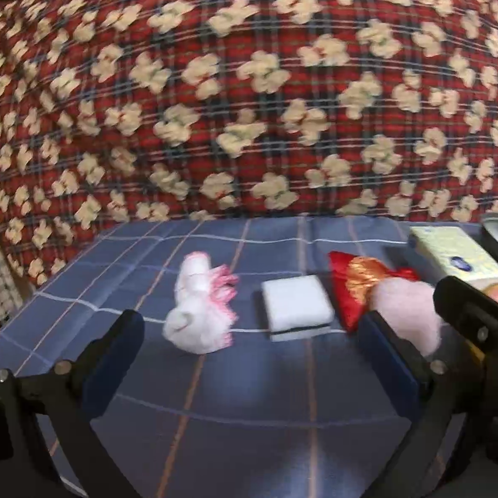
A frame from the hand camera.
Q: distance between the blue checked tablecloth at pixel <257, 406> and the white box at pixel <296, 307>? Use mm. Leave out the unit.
89

